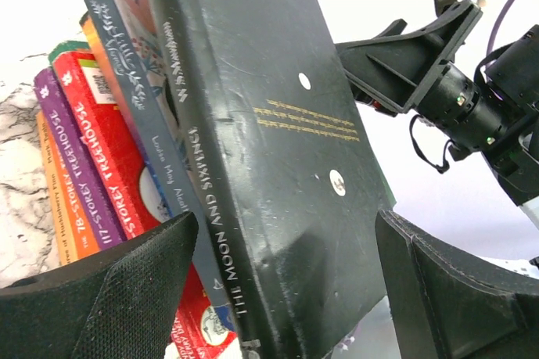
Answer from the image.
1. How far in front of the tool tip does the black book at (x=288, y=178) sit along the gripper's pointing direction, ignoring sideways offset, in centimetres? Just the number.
0.7
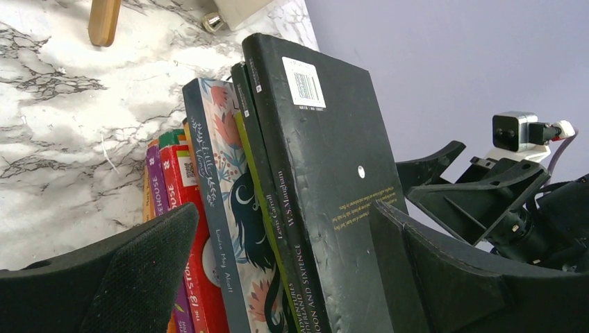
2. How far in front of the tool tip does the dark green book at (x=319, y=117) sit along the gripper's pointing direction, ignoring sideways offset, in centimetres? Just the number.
7.5
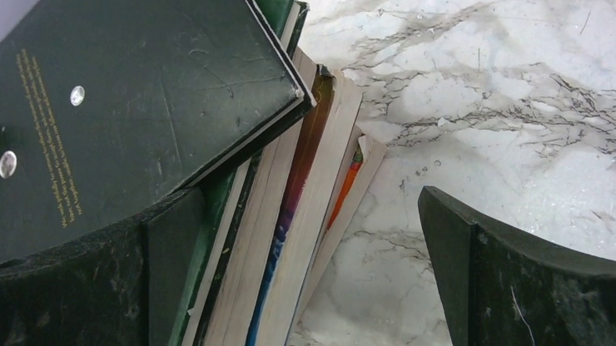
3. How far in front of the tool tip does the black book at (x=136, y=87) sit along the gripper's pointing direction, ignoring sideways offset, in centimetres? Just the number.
4.4
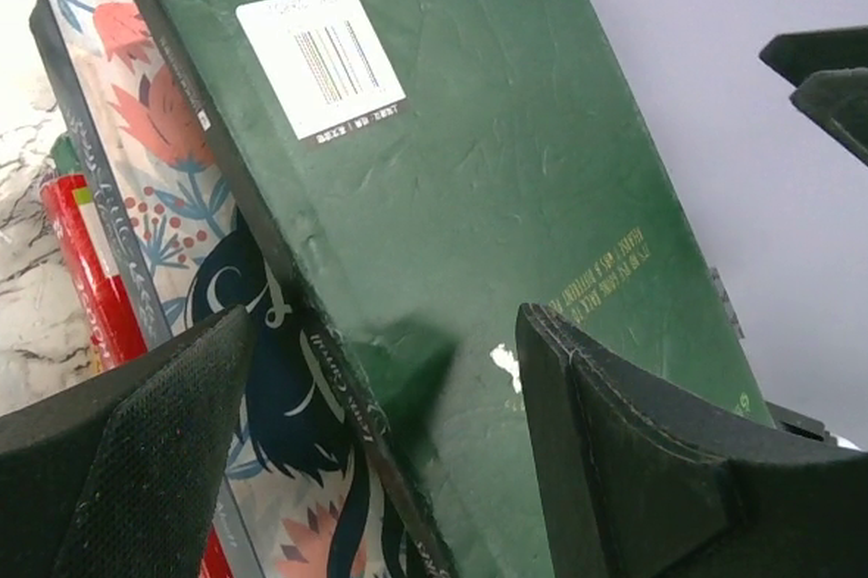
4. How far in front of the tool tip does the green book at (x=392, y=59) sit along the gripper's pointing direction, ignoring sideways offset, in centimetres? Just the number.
5.8
